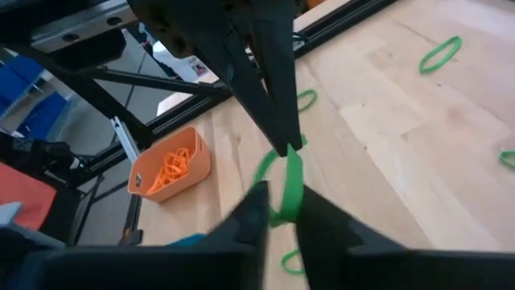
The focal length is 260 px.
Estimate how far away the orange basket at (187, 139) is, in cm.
47.3
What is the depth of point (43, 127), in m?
3.314
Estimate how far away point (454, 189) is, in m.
0.275
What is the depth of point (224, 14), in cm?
9.7
